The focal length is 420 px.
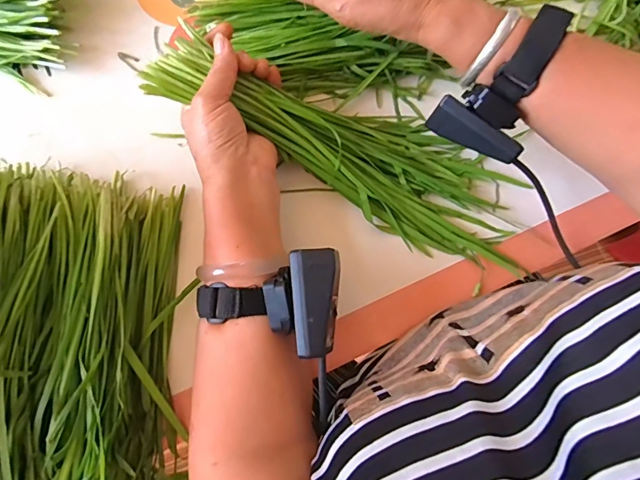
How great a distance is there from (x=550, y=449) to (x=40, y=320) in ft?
1.024

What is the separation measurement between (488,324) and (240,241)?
18.0cm

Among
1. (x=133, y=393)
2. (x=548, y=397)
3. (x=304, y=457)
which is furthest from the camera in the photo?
(x=133, y=393)

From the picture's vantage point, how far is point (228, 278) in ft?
0.943

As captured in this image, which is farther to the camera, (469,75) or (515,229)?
(515,229)

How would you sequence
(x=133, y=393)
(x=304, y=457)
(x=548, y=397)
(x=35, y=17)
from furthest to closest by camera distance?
(x=35, y=17) > (x=133, y=393) > (x=304, y=457) > (x=548, y=397)

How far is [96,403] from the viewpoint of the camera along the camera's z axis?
0.899 ft

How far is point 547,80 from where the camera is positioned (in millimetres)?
298

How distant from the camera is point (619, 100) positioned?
0.934 ft

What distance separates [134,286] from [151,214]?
61 millimetres

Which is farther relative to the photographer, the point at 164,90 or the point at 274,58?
the point at 274,58

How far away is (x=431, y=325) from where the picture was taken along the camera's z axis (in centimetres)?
33.4

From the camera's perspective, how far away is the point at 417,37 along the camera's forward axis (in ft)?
1.038

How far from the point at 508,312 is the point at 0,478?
34.5cm

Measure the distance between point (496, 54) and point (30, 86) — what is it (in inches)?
15.78

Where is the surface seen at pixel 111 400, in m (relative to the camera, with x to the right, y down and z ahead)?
(-0.145, 0.111, 0.284)

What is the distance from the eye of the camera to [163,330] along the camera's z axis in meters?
0.328

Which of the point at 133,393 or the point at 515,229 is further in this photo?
the point at 515,229

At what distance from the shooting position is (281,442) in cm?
26.9

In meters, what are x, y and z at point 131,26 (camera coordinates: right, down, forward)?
(-0.187, -0.211, 0.394)

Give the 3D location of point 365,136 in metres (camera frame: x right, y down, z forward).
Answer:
(0.038, -0.091, 0.370)

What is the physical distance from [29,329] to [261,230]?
0.570 ft

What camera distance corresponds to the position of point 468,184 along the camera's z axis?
38.7cm
